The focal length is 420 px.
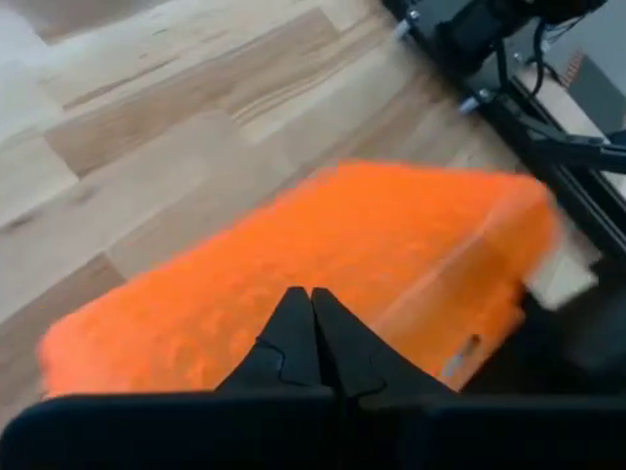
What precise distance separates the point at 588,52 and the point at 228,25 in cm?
299.8

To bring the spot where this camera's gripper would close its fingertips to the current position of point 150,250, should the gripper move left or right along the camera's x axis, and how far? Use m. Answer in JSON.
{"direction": "left", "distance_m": 0.102}

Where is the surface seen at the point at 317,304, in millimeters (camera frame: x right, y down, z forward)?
(1, 16, 95)

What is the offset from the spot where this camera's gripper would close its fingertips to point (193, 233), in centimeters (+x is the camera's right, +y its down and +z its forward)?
(-8.0, -2.1, 16.4)

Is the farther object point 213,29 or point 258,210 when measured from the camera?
point 213,29

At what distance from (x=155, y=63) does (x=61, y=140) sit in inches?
3.76

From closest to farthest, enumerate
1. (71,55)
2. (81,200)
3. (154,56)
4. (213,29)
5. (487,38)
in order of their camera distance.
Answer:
(81,200) < (71,55) < (154,56) < (213,29) < (487,38)

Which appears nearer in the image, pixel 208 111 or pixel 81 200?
pixel 81 200

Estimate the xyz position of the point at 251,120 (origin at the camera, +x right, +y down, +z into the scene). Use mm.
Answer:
(-49, -89, 329)

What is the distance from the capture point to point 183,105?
305 millimetres

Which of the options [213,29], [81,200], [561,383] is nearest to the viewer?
[561,383]

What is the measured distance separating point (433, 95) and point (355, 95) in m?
0.105

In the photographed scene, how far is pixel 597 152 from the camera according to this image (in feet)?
1.455

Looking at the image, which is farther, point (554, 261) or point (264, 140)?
point (554, 261)

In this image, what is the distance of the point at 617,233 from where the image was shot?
50.2cm

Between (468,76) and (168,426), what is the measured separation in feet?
1.643

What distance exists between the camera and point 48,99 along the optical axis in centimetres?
25.7

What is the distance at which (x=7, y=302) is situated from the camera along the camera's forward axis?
0.685 feet

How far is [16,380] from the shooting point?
0.199 meters

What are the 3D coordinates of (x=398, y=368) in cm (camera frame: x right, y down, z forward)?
(1.3, 2.1, 6.6)

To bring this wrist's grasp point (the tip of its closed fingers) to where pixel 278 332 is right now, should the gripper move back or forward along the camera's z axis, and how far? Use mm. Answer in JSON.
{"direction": "back", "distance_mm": 31}

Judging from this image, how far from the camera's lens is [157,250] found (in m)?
0.258

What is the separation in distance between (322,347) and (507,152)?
46.8 centimetres

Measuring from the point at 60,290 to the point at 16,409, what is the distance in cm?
6.3

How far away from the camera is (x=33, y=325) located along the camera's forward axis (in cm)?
21.1

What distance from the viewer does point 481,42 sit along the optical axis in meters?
0.447

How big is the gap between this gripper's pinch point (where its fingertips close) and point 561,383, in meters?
0.164
